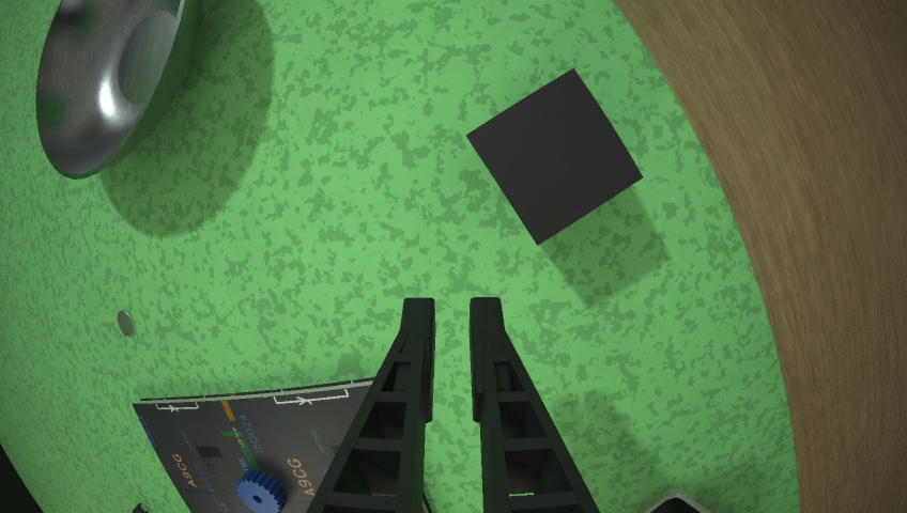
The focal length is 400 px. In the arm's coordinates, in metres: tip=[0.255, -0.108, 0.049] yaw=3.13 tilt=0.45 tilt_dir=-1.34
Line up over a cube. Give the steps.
Cube: pixel (555, 156)
Where the gripper would land: (472, 261)
Offset right in the image: about 0.031 m
Offset up in the image: about 0.044 m
Image right, in the arm's axes = (cos(yaw), sin(yaw)) = (cos(3.13), sin(3.13)) = (-1.000, 0.012)
Image up, in the arm's axes = (-sin(yaw), cos(yaw)) = (-0.012, -1.000)
Move = offset right * image right + offset up * image up = 0.031 * (-1.000, 0.012) + 0.044 * (-0.012, -1.000) = (-0.032, -0.044) m
New position = tip + move = (0.255, -0.108) + (-0.032, -0.044) = (0.223, -0.152) m
Length of the move = sqrt((-0.032)^2 + (-0.044)^2) = 0.054 m
Lined up to begin with (within 0.02 m)? 0.054 >= 0.02, so no
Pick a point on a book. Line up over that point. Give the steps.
Book: pixel (251, 440)
Where the gripper would land: (472, 261)
Offset right in the image: about -0.130 m
Offset up in the image: about -0.110 m
Image right, in the arm's axes = (cos(yaw), sin(yaw)) = (cos(3.13), sin(3.13)) = (-1.000, 0.012)
Image up, in the arm's axes = (-sin(yaw), cos(yaw)) = (-0.012, -1.000)
Move = offset right * image right + offset up * image up = -0.130 * (-1.000, 0.012) + (-0.110) * (-0.012, -1.000) = (0.131, 0.108) m
New position = tip + move = (0.255, -0.108) + (0.131, 0.108) = (0.386, 0.000) m
Length of the move = sqrt(0.131^2 + 0.108^2) = 0.170 m
Lined up to begin with (within 0.02 m)? 0.170 >= 0.02, so no
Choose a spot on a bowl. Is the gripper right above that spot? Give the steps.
Bowl: pixel (110, 77)
Where the gripper would land: (472, 261)
Offset right in the image: about -0.239 m
Offset up in the image: about 0.123 m
Image right, in the arm's axes = (cos(yaw), sin(yaw)) = (cos(3.13), sin(3.13)) = (-1.000, 0.012)
Image up, in the arm's axes = (-sin(yaw), cos(yaw)) = (-0.012, -1.000)
Move = offset right * image right + offset up * image up = -0.239 * (-1.000, 0.012) + 0.123 * (-0.012, -1.000) = (0.238, -0.126) m
New position = tip + move = (0.255, -0.108) + (0.238, -0.126) = (0.493, -0.234) m
Length of the move = sqrt(0.238^2 + (-0.126)^2) = 0.269 m
Lined up (within 0.02 m)? 0.269 >= 0.02, so no
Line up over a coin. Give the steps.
Coin: pixel (125, 323)
Where the gripper would land: (472, 261)
Offset right in the image: about -0.238 m
Offset up in the image: about -0.048 m
Image right, in the arm's axes = (cos(yaw), sin(yaw)) = (cos(3.13), sin(3.13)) = (-1.000, 0.012)
Image up, in the arm's axes = (-sin(yaw), cos(yaw)) = (-0.012, -1.000)
Move = offset right * image right + offset up * image up = -0.238 * (-1.000, 0.012) + (-0.048) * (-0.012, -1.000) = (0.239, 0.045) m
New position = tip + move = (0.255, -0.108) + (0.239, 0.045) = (0.494, -0.063) m
Length of the move = sqrt(0.239^2 + 0.045^2) = 0.243 m
Lined up to begin with (within 0.02 m)? 0.243 >= 0.02, so no
